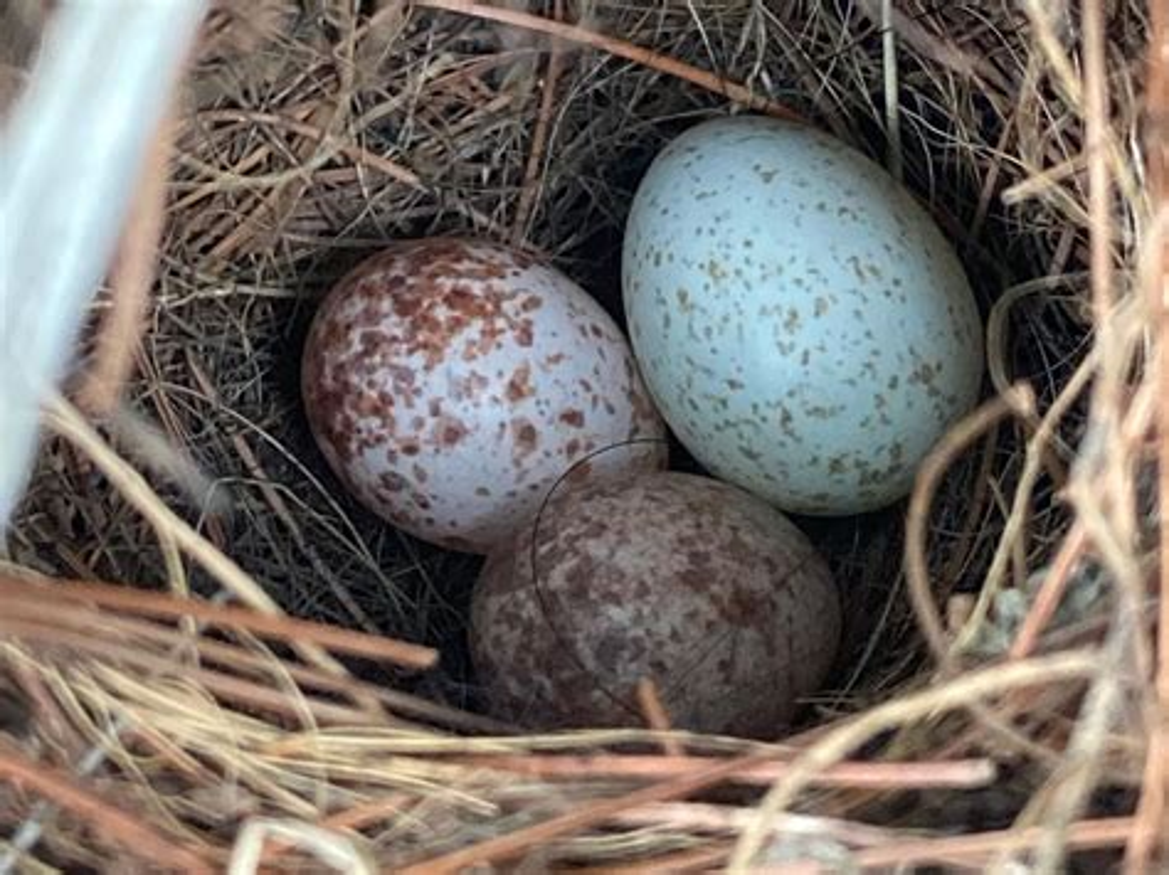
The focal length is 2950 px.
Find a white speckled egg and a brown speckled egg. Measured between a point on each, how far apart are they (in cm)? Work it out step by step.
White speckled egg: pixel (795, 316), depth ≈ 14.7 cm
Brown speckled egg: pixel (654, 610), depth ≈ 14.3 cm
Difference across the image ≈ 1.6 cm
Depth difference = 14.7 - 14.3 = 0.4 cm
Total distance = sqrt(difference across the image^2 + depth difference^2) = sqrt(1.6^2 + 0.4^2) = 1.6 cm
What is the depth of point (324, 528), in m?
0.159
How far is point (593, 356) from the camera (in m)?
0.154
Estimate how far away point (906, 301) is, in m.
0.148
